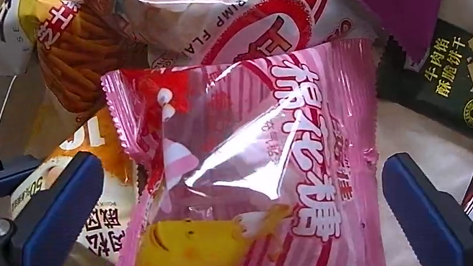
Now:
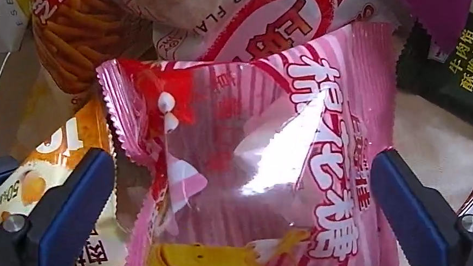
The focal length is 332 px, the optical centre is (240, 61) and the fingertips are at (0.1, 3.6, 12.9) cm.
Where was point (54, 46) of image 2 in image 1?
[58, 70]
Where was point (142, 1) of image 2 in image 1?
[136, 27]
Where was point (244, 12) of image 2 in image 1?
[227, 34]
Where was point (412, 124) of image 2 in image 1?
[391, 129]
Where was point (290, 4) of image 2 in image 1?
[270, 24]
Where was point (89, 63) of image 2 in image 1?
[91, 84]
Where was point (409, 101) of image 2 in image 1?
[388, 109]
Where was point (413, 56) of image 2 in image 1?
[389, 67]
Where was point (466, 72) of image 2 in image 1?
[441, 79]
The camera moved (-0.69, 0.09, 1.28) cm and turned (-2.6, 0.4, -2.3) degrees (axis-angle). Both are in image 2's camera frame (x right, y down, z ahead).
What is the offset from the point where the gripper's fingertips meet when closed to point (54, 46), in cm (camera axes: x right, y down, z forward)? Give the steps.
In image 1: (58, 70)
Lens distortion: too large to triangulate
Estimated depth ≈ 14.0 cm
Right of the camera ≈ -8.9 cm
Down from the camera ≈ -0.7 cm
From the fingertips = (right, down, depth) - fingertips = (-8.9, -0.7, 14.0) - (0.1, 3.6, 12.9) = (-9.0, -4.3, 1.1) cm
Would closing now pinch that exact spot? no
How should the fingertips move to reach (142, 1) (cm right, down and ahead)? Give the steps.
In image 1: (136, 27)
Lens distortion: small
Corrected for the turn = (136, 27) rotated by (2.6, -0.4, 2.3) degrees = (135, 7)
Parallax in x = 135 - 142 = -7 px, too small to triangulate
Estimated depth ≈ 12.0 cm
Right of the camera ≈ -3.7 cm
Down from the camera ≈ -2.3 cm
From the fingertips = (right, down, depth) - fingertips = (-3.7, -2.3, 12.0) - (0.1, 3.6, 12.9) = (-3.8, -5.9, -0.9) cm
Would closing now pinch that exact spot? no
